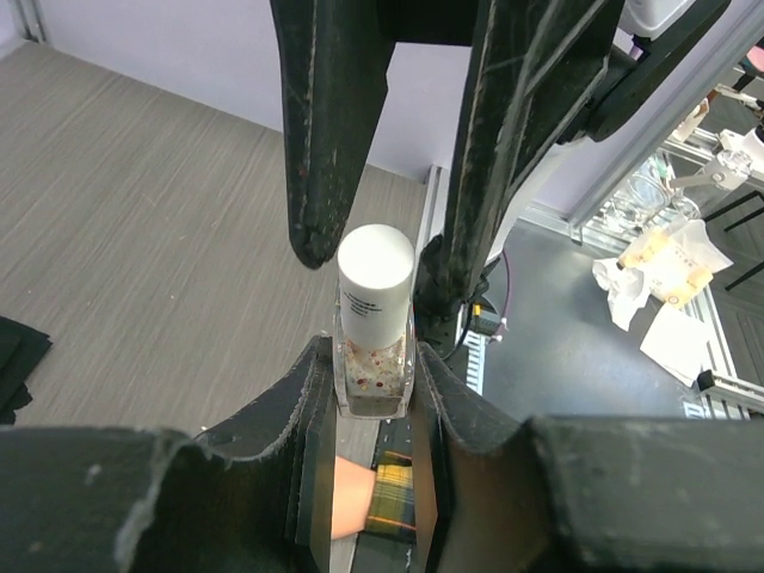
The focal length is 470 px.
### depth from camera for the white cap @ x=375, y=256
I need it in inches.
The white cap @ x=375, y=256 appears at a camera distance of 3.7 in.

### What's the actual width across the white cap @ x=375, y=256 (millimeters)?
The real-world width of the white cap @ x=375, y=256 is close to 14 mm.

